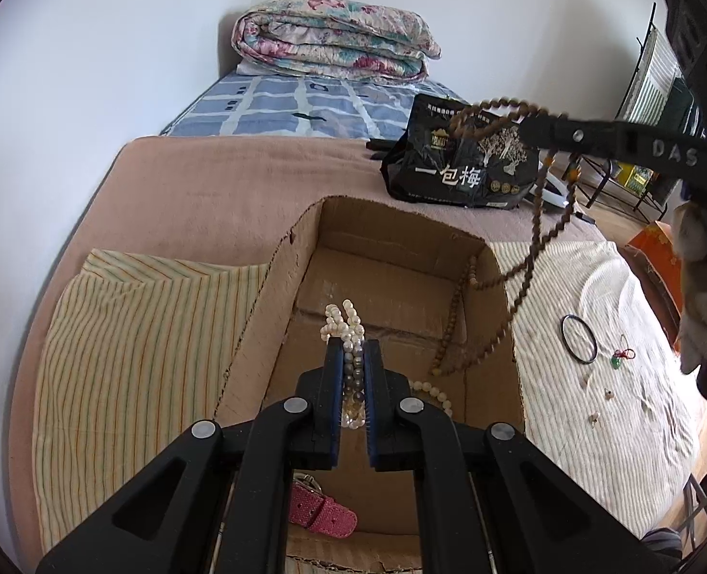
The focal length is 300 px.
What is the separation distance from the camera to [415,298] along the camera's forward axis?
27.0 cm

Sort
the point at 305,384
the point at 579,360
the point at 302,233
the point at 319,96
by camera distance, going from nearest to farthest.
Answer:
1. the point at 305,384
2. the point at 302,233
3. the point at 579,360
4. the point at 319,96

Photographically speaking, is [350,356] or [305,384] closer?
[305,384]

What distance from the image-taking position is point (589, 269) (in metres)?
0.377

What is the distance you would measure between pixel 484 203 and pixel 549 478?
42.9cm

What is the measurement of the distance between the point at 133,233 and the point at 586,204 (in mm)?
2223

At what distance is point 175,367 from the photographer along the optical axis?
0.613 feet

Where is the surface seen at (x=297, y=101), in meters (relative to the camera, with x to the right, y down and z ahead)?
(-0.139, -0.455, 0.619)

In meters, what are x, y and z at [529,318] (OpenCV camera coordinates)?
(0.199, 0.038, 0.292)

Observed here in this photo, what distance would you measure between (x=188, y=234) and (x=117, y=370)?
161mm

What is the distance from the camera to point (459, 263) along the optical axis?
0.909 ft

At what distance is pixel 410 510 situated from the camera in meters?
0.157

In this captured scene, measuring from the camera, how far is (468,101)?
1.394 m

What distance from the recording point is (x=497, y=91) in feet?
4.382

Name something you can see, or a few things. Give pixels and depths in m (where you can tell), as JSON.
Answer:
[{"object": "folded quilt", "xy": [335, 41], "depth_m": 0.750}, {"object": "black snack bag", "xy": [465, 161], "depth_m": 0.356}, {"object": "pink strap", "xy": [319, 507], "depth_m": 0.110}, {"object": "pale bead strand", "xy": [429, 390]}, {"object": "open cardboard box", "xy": [505, 316], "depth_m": 0.205}, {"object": "black ring", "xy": [579, 339]}]

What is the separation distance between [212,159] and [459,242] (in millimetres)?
355

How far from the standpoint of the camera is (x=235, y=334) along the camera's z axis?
217 millimetres

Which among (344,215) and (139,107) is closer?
(344,215)
